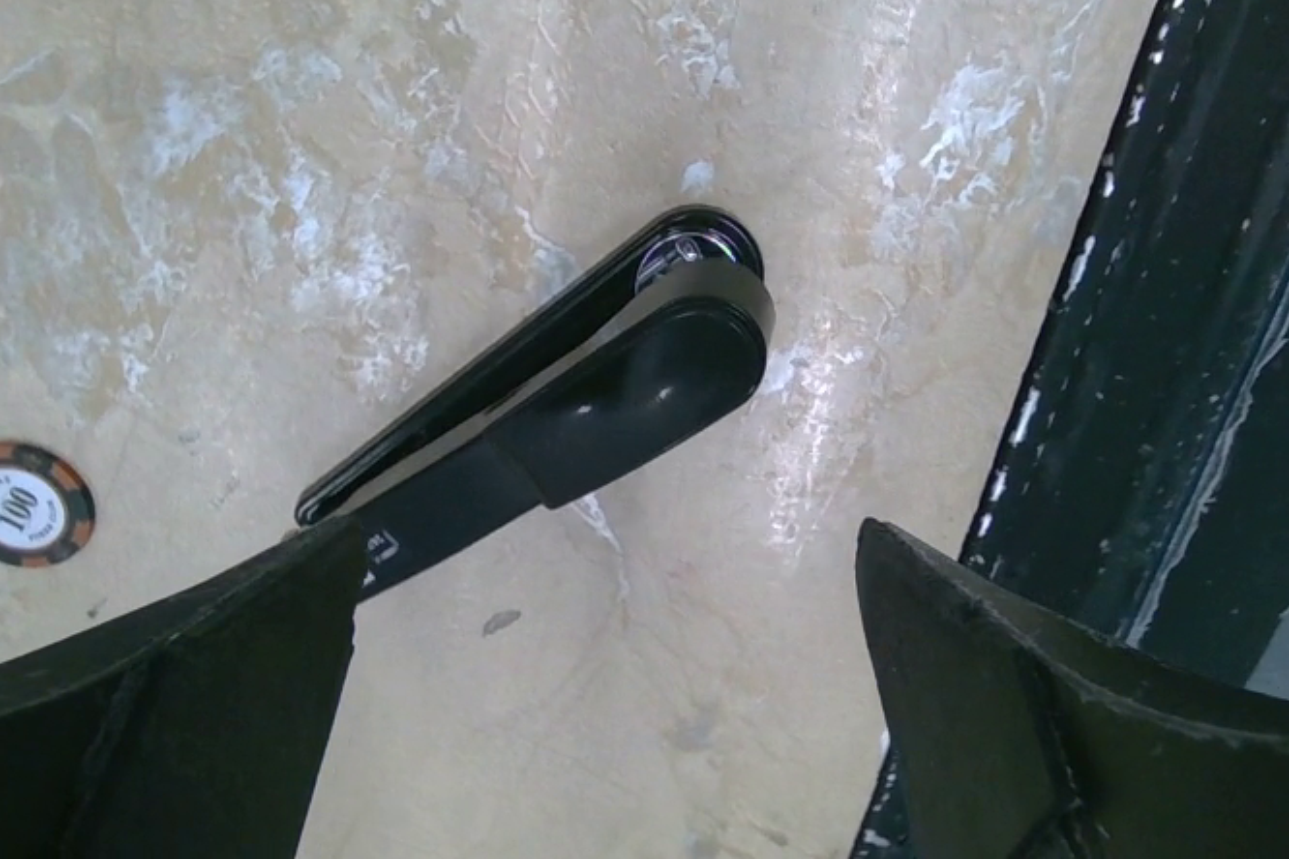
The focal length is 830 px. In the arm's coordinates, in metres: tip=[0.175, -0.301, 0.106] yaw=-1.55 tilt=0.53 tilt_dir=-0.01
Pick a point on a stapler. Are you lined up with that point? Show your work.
Stapler: pixel (633, 360)
Where the gripper would land: (614, 465)
Error right in the image ~ 0.004 m
Error up in the image ~ 0.025 m
Image right, in the arm's axes = (cos(yaw), sin(yaw)) = (cos(-1.55), sin(-1.55)) = (0.021, -1.000)
Image up, in the arm's axes = (-sin(yaw), cos(yaw)) = (1.000, 0.021)
Move = error right * image right + error up * image up = 0.004 * (0.021, -1.000) + 0.025 * (1.000, 0.021) = (0.025, -0.003) m
Target = tip + move = (0.175, -0.301) + (0.025, -0.003) = (0.200, -0.304) m
Distance to move = sqrt(0.025**2 + (-0.003)**2) = 0.025 m
Lined up (within 0.02 m)? 0.025 >= 0.02, so no
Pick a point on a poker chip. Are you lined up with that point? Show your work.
Poker chip: pixel (18, 496)
Where the gripper would land: (614, 465)
Error right in the image ~ -0.175 m
Error up in the image ~ -0.033 m
Image right, in the arm's axes = (cos(yaw), sin(yaw)) = (cos(-1.55), sin(-1.55)) = (0.021, -1.000)
Image up, in the arm's axes = (-sin(yaw), cos(yaw)) = (1.000, 0.021)
Move = error right * image right + error up * image up = -0.175 * (0.021, -1.000) + (-0.033) * (1.000, 0.021) = (-0.037, 0.174) m
Target = tip + move = (0.175, -0.301) + (-0.037, 0.174) = (0.138, -0.127) m
Distance to move = sqrt((-0.037)**2 + 0.174**2) = 0.178 m
Lined up (within 0.02 m)? 0.178 >= 0.02, so no
